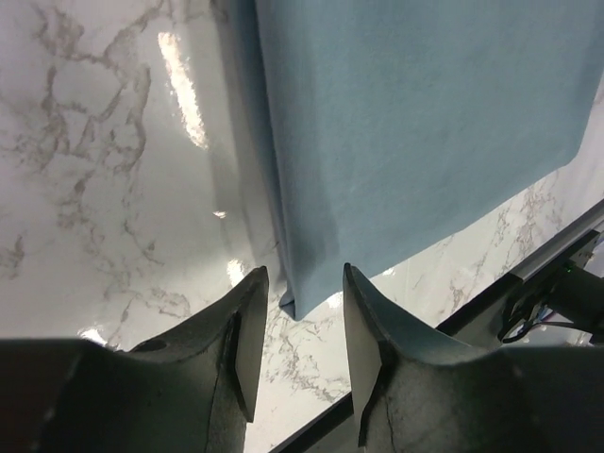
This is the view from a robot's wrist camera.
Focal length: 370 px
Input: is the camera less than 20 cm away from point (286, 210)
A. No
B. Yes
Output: B
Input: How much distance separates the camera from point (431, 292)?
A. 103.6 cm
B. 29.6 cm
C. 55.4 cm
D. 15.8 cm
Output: B
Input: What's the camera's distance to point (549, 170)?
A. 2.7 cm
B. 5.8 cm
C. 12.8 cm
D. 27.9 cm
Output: D
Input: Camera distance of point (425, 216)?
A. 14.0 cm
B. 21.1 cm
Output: B
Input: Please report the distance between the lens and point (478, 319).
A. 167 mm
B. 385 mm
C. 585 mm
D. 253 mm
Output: B
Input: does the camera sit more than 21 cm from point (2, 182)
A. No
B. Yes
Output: A
